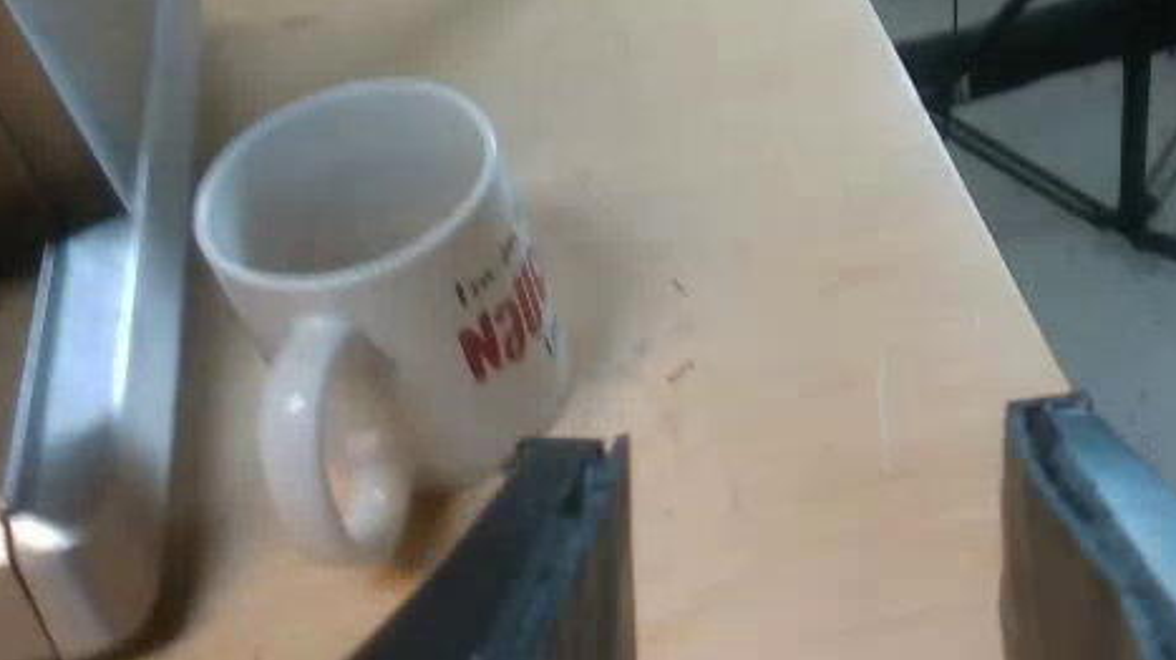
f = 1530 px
Input: In the real world, how wide is the white ceramic mug @ (358, 220)?
A. 1.9in
B. 0.8in
C. 2.9in
D. 1.2in
Output: C
Input: What's the overall length of the white ceramic mug @ (358, 220)?
A. 4.6in
B. 3.1in
Output: A
